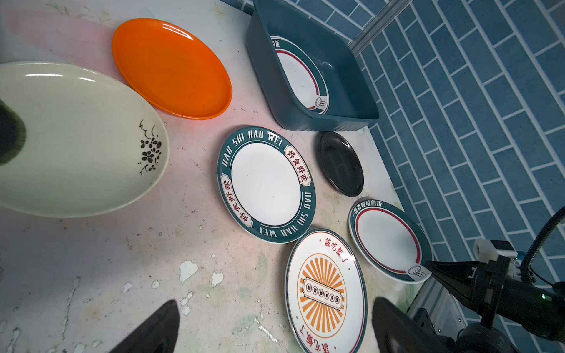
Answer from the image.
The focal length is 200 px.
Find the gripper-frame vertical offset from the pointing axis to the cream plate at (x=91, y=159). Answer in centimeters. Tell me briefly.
You'd move 2.6 cm up.
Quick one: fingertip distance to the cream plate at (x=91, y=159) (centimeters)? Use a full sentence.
The gap from the gripper tips to the cream plate at (x=91, y=159) is around 23.2 cm.
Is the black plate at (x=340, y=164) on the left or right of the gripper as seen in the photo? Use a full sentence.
Aligning the TCP with the black plate at (x=340, y=164) requires a shift to the right.
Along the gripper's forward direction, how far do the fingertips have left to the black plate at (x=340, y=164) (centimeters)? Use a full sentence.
The approach-axis offset between the TCP and the black plate at (x=340, y=164) is 37.4 cm.
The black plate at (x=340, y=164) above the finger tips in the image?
Yes.
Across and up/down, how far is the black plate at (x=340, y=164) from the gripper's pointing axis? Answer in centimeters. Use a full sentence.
It's 15.6 cm right and 6.4 cm down in the gripper's frame.
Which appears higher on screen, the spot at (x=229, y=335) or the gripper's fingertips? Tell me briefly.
The gripper's fingertips are higher in the shot.
